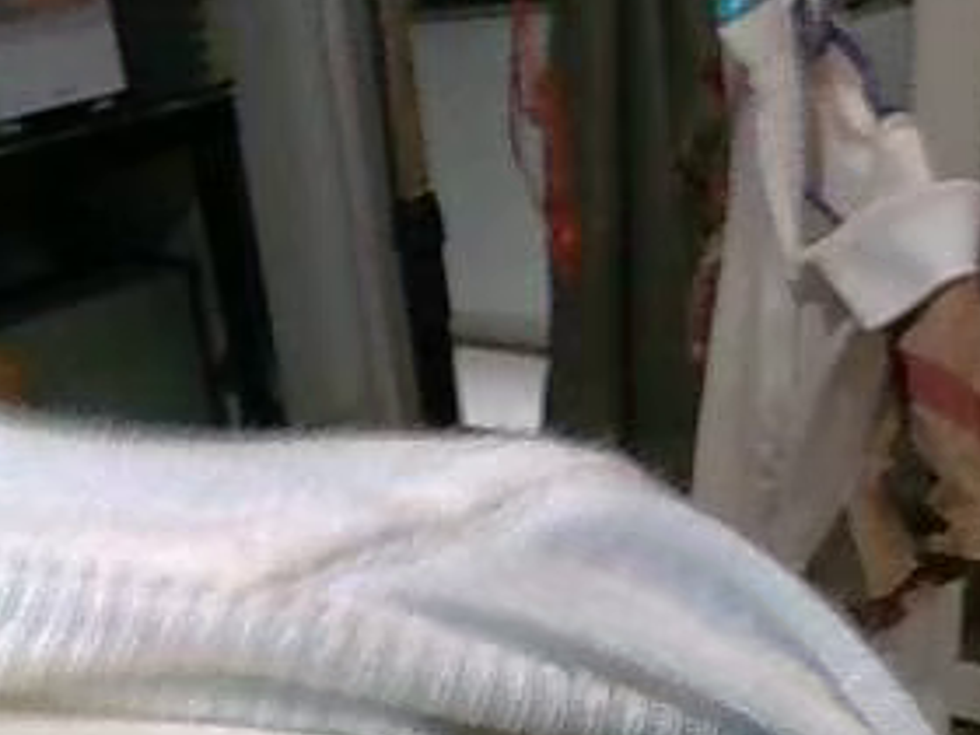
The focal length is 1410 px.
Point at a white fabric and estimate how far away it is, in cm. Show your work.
Pixel: (827, 351)
Endpoints: (826, 532), (859, 78)
Size in pixels = √((859 − 826)² + (532 − 78)²) = 455 px
Real size ≈ 21.6 cm
Distance = focal length × real size ÷ size in pixels = 1410 × 21.6 ÷ 455 = 66.9 cm
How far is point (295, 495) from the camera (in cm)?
7.4
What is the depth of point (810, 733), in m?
0.069
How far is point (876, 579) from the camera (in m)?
0.626
